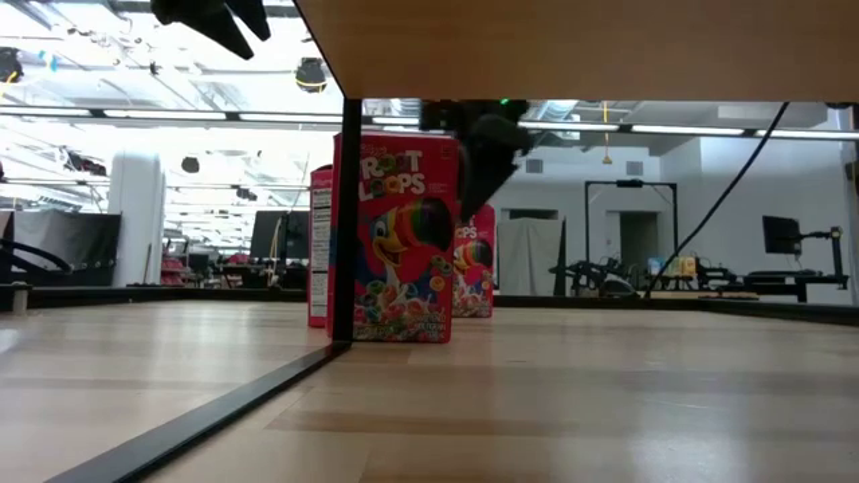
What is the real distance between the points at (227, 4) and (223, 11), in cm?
7.3
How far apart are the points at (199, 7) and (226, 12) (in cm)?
2.4
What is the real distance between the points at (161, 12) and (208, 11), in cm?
5.2
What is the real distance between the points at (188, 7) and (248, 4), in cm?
8.2
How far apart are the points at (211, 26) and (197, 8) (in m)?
0.019
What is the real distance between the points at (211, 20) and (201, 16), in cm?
0.9
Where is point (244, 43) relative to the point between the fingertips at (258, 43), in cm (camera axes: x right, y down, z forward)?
-2.0, -0.8, 1.7
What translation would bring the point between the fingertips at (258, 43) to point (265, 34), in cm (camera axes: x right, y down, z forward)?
1.6, 0.3, -2.6
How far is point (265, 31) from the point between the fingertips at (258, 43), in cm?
3.1
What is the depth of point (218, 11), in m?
0.441
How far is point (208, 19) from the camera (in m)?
0.436
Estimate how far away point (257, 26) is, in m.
0.403
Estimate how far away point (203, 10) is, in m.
0.434
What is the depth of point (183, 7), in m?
0.425
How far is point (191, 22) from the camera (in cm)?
43.3
